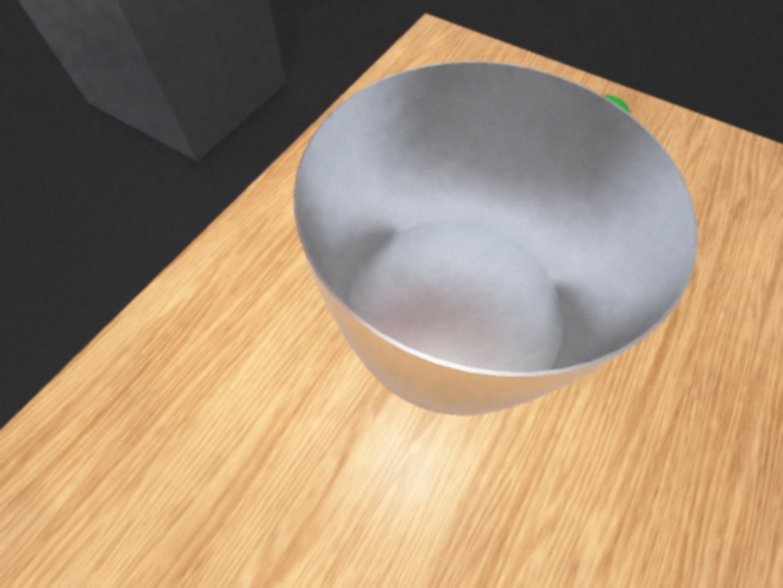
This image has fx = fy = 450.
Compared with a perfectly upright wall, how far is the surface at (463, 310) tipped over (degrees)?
90°
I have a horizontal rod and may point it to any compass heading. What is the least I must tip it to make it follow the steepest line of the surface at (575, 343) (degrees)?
80°
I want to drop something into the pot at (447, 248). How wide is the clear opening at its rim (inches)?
7.7 in
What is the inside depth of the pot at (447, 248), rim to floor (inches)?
5.3 in
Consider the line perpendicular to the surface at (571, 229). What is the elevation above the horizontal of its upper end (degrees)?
9°
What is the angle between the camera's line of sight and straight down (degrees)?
29°
